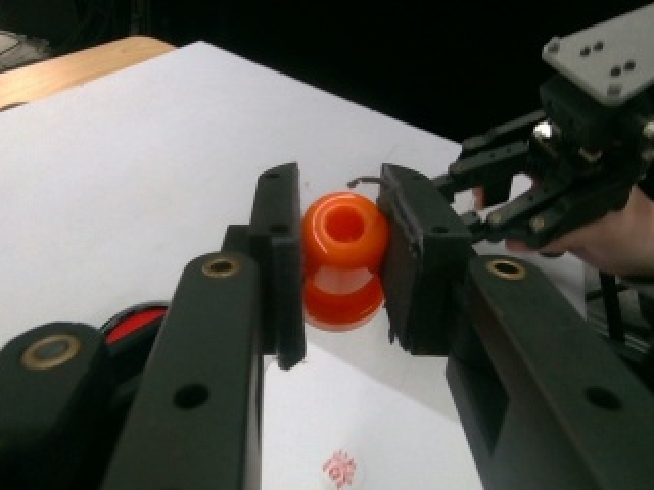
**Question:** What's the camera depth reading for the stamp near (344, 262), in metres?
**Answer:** It's 0.096 m away.

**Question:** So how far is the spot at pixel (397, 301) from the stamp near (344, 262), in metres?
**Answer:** It's about 0.014 m.

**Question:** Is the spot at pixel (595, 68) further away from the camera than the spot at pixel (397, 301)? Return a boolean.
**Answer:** true

